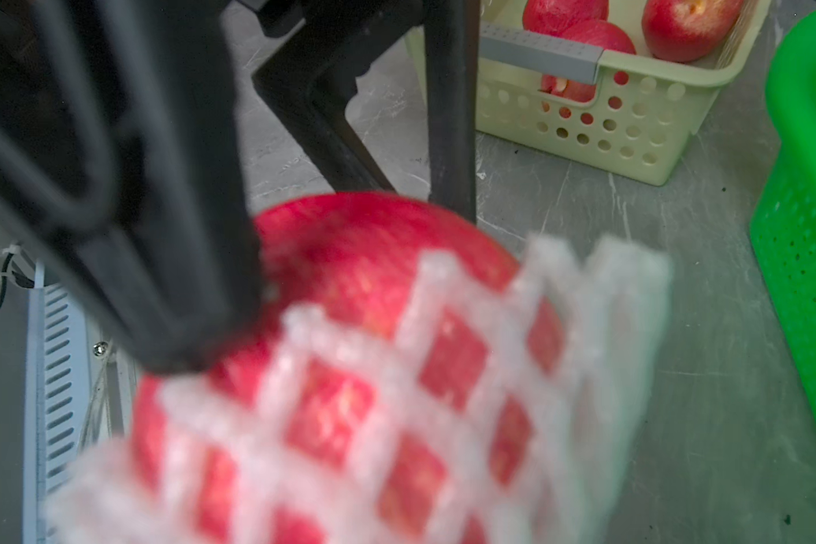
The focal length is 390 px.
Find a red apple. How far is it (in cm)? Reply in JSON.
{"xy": [566, 2], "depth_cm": 28.3}
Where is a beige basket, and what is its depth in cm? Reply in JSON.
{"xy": [623, 132], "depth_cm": 24.5}
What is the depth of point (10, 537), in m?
0.233
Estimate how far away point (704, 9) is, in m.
0.267
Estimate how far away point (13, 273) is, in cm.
32.0
